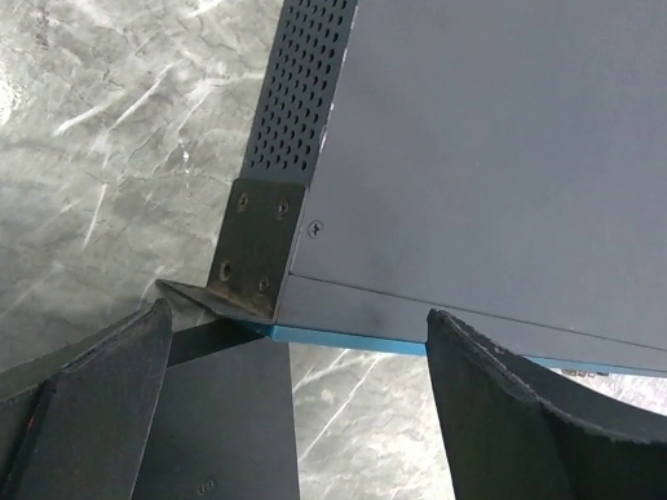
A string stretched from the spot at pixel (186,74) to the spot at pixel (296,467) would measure 0.14 meters.
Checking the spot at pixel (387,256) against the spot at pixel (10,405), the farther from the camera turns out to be the spot at pixel (387,256).
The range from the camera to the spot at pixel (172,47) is 0.16 meters.
